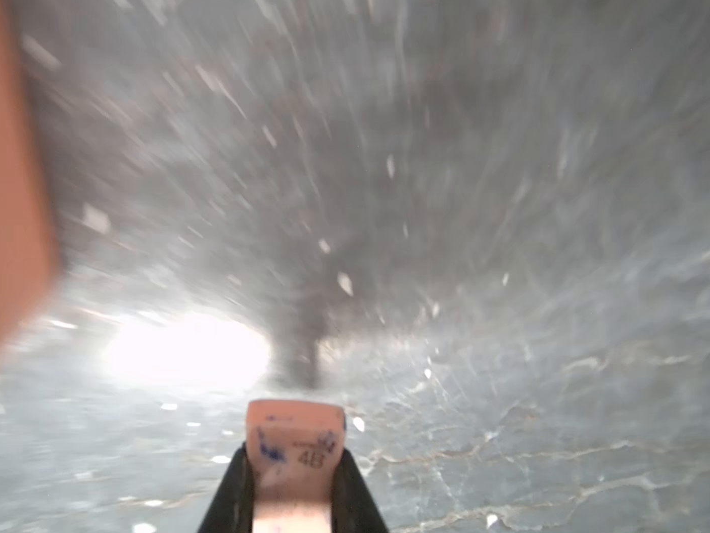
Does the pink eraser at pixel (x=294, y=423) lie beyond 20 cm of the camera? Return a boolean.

False

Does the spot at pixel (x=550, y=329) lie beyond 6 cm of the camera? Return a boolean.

True

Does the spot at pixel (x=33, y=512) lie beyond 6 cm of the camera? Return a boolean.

True

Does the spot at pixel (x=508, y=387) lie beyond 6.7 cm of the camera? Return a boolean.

True

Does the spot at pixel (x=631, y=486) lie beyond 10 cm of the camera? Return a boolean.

True

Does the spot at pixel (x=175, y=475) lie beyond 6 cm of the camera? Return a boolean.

True

